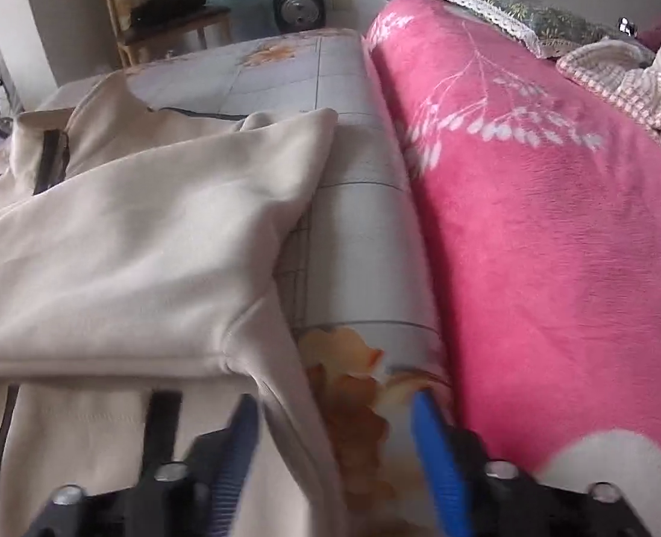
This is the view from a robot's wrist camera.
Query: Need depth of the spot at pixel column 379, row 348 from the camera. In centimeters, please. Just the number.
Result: 14.9
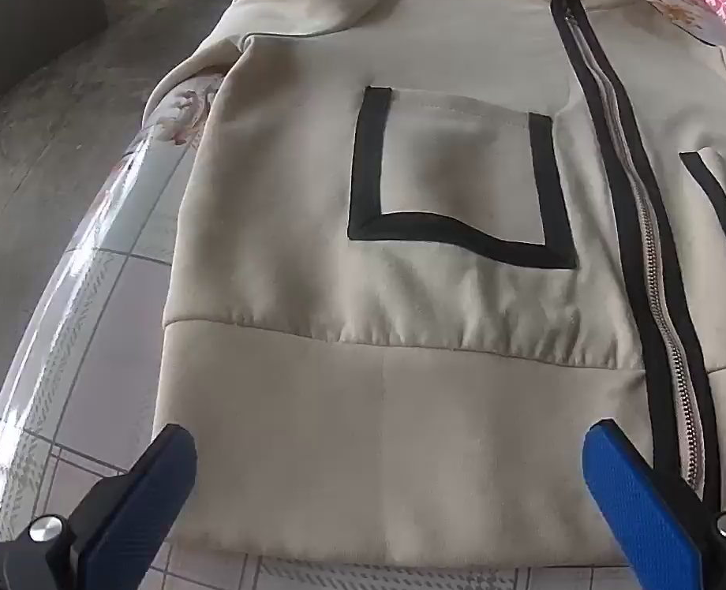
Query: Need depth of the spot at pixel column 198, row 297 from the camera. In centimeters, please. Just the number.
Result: 22.0
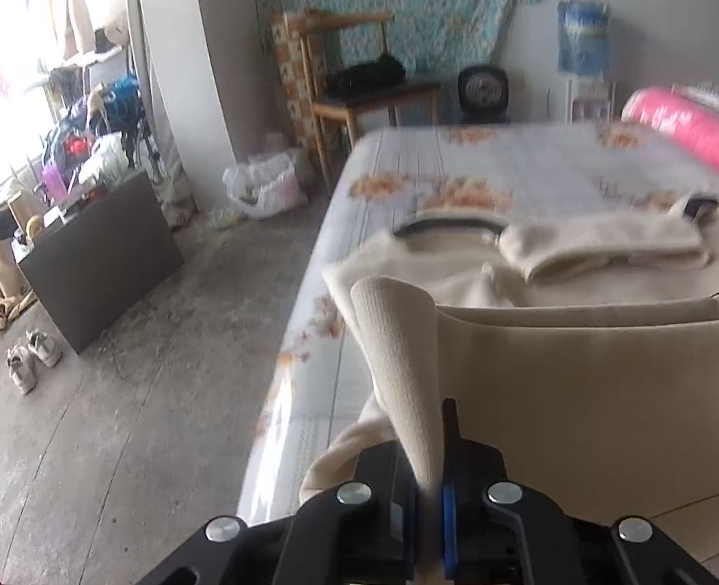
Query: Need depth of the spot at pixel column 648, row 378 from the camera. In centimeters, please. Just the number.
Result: 13.4
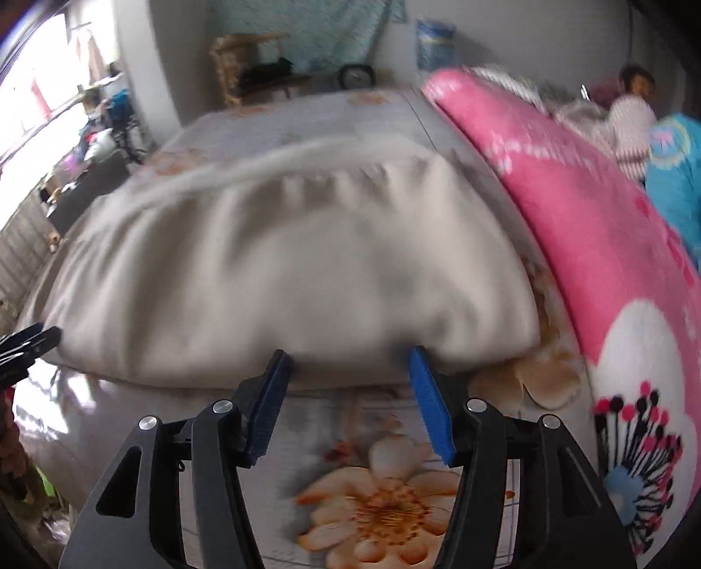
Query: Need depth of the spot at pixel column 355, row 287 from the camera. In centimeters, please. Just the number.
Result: 13.6
